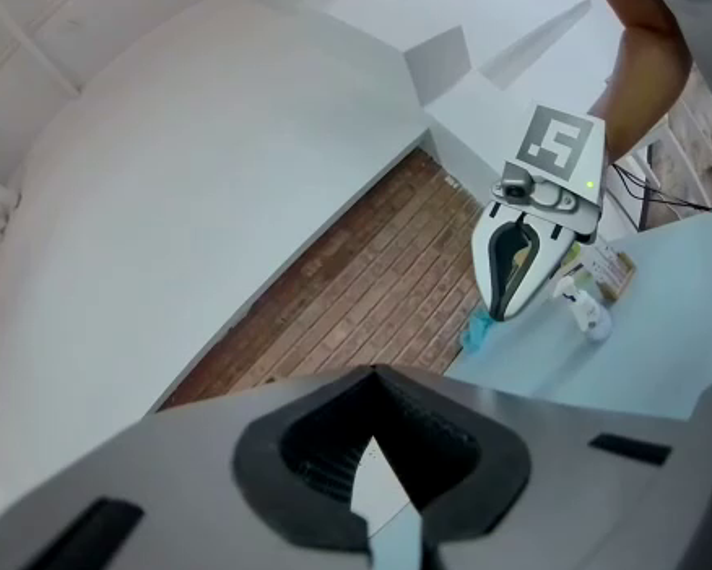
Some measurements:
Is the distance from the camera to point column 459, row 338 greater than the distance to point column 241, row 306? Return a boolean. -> True
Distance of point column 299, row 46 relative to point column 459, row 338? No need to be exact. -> 1.42 meters
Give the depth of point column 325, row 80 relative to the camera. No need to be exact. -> 0.77 meters
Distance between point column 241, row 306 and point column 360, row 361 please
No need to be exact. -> 0.43 meters
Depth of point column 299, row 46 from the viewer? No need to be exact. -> 0.78 meters
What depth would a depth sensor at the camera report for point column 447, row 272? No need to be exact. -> 0.89 meters
